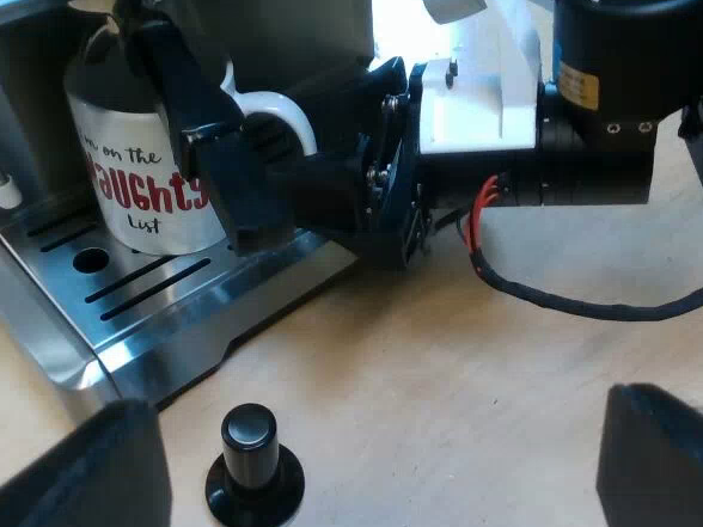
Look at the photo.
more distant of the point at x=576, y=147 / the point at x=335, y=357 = point at x=335, y=357
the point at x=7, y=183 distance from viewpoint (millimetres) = 383
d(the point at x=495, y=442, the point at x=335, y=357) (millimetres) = 104
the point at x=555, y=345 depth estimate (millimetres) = 441
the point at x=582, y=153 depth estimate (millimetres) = 310
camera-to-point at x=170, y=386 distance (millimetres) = 386
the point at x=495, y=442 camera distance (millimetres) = 395
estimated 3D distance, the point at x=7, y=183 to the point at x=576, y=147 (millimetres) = 283
